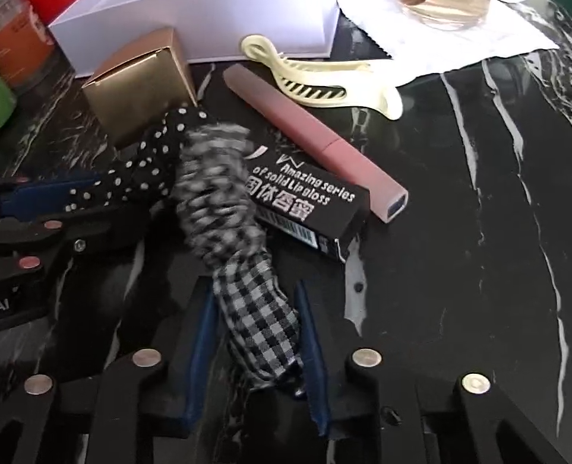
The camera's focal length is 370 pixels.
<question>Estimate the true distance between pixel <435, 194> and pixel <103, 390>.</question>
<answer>About 14.2 centimeters.</answer>
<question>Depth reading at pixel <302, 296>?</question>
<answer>It's 11.3 centimeters away.</answer>
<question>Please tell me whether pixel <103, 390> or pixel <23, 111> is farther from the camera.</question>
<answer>Pixel <23, 111> sits farther back.</answer>
